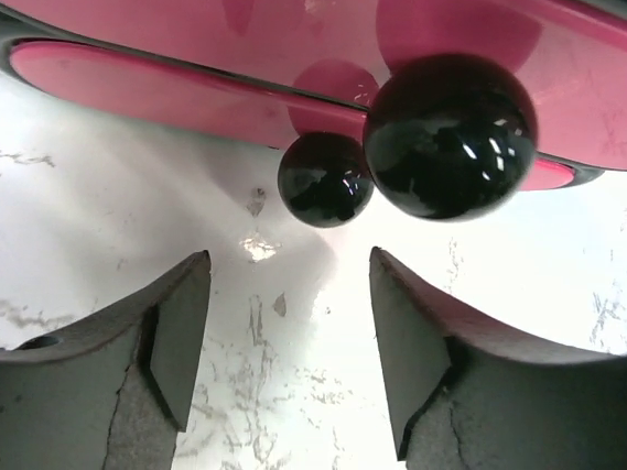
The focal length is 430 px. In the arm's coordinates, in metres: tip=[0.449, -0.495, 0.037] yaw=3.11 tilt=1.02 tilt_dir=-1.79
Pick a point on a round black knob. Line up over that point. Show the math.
Round black knob: pixel (450, 131)
Going straight down, the gripper lands at: (276, 261)
Gap right in the picture ≈ 0.001 m
Gap up in the picture ≈ 0.021 m
Picture right, in the arm's axes = (cos(yaw), sin(yaw)) = (cos(3.11), sin(3.11)) = (-1.000, 0.032)
Picture up, in the arm's axes = (-sin(yaw), cos(yaw)) = (-0.032, -1.000)
Move = gap right × picture right + gap up × picture up = 0.001 × (-1.000, 0.032) + 0.021 × (-0.032, -1.000) = (-0.002, -0.021) m
Target = tip + move = (0.449, -0.495) + (-0.002, -0.021) = (0.447, -0.516) m
Length of the move = √((-0.002)² + (-0.021)²) = 0.021 m
Already lined up (within 0.02 m)? 0.021 ≥ 0.02, so no
